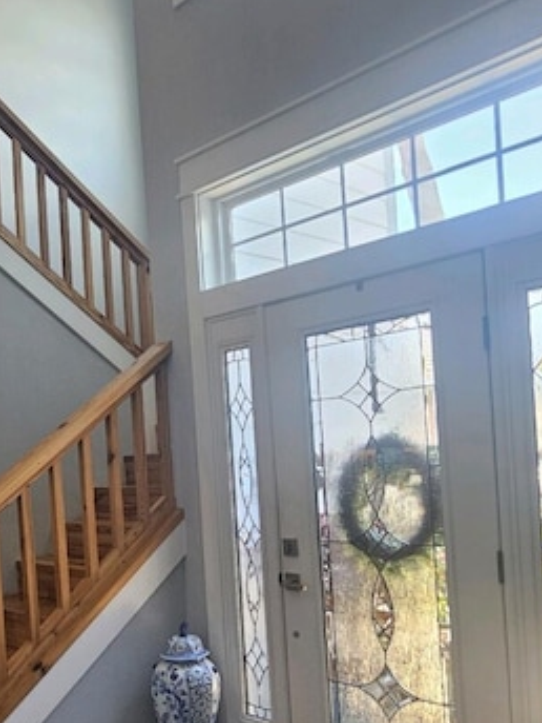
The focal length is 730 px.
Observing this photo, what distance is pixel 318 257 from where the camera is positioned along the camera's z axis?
2784 millimetres

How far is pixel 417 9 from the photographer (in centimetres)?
258

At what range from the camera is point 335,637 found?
8.62 ft

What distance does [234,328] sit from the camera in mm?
3040

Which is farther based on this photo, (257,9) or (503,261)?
(257,9)

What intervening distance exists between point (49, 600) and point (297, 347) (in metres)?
1.61

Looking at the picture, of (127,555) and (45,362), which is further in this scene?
(45,362)

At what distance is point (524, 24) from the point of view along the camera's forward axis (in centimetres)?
233

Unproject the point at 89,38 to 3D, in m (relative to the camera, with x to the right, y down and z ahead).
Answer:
(-1.41, -2.37, 5.82)

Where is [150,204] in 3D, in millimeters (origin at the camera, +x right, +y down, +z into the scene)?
(-569, -679, 3422)

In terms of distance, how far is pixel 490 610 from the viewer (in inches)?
88.9

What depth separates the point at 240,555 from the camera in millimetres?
2964

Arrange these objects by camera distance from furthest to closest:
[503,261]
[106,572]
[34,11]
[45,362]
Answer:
1. [34,11]
2. [45,362]
3. [106,572]
4. [503,261]

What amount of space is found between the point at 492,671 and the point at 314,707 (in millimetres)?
745

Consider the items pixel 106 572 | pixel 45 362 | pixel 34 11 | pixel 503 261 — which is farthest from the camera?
pixel 34 11

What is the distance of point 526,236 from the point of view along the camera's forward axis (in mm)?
2287

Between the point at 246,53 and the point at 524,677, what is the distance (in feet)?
8.13

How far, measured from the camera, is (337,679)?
261cm

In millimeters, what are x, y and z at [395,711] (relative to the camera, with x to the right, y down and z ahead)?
(429, 1228, 2452)

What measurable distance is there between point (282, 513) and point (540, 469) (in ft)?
3.22

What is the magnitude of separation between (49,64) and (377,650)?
4787mm

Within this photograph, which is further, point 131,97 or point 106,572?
point 131,97

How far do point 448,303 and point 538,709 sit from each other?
1261 millimetres
